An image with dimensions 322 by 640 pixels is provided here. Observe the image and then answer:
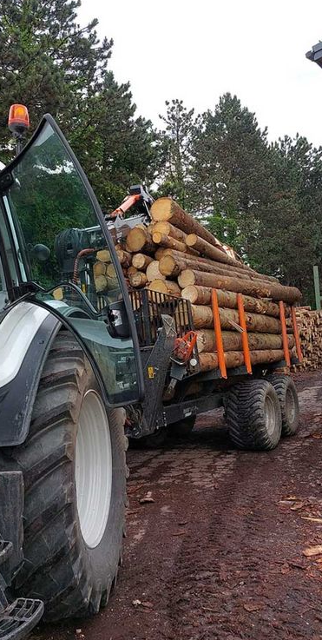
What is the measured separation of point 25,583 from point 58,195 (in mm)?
1681

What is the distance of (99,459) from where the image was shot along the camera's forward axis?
297cm

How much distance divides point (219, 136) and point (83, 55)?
55.3 feet

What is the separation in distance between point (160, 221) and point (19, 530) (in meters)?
4.68

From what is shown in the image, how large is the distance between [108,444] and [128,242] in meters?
3.52

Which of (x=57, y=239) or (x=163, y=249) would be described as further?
(x=163, y=249)

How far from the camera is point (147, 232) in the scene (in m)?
6.13

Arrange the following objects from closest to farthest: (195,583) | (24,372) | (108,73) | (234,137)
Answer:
(24,372), (195,583), (108,73), (234,137)

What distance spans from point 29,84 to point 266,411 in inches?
383

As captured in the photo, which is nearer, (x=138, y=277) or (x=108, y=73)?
(x=138, y=277)

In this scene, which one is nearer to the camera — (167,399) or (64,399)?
(64,399)

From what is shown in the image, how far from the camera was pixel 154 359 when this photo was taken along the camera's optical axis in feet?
16.3

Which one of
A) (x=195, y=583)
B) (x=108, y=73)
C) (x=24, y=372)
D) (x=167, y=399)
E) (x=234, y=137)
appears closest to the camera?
(x=24, y=372)

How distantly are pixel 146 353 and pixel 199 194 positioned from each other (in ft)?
79.7

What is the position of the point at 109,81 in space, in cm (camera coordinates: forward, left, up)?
(2159, 198, 924)

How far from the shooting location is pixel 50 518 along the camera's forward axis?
2.22m

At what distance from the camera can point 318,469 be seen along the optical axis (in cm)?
579

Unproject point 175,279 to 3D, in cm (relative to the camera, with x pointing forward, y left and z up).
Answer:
(625, -16, 46)

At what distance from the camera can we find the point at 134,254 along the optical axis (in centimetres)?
619

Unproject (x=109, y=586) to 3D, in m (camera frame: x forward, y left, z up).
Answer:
(2.70, 0.25, -1.28)

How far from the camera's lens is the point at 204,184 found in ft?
95.4

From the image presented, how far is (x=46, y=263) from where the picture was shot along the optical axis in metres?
2.69

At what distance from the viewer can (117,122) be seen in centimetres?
1861
